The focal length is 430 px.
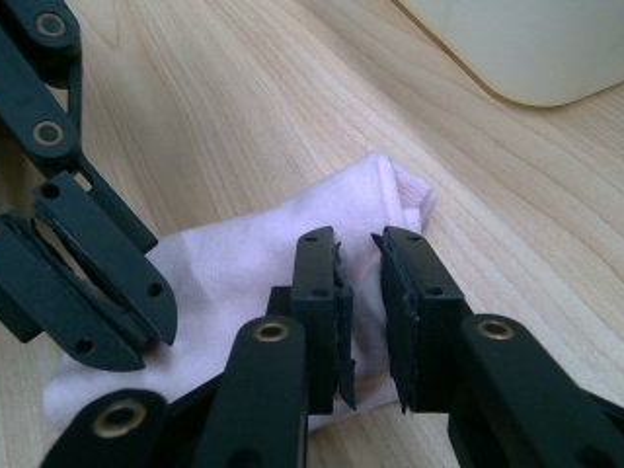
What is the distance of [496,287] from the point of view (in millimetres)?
129

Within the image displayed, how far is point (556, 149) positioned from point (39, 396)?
0.615ft

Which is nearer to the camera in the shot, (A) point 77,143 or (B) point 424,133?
(A) point 77,143

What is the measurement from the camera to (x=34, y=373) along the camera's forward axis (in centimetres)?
11.8

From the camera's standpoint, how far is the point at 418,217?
0.374ft

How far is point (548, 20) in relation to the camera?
0.137m

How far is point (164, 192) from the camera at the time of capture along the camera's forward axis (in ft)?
0.495

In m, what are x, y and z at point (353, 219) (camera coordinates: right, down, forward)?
(0.010, -0.003, 0.100)

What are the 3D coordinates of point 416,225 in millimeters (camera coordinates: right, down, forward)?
(27, -2, 110)

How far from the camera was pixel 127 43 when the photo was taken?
197mm

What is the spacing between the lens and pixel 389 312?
0.296ft

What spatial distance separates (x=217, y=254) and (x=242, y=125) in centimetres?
8.2

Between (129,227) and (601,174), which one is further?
(601,174)

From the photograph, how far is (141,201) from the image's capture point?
0.488 ft

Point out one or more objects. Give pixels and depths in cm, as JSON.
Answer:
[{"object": "box wall", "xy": [574, 49], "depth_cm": 14.0}, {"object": "cloth", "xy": [242, 264], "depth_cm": 9.9}]

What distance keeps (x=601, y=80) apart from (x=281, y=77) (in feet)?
0.419

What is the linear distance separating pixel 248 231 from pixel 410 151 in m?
0.083

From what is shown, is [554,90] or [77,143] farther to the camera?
[554,90]
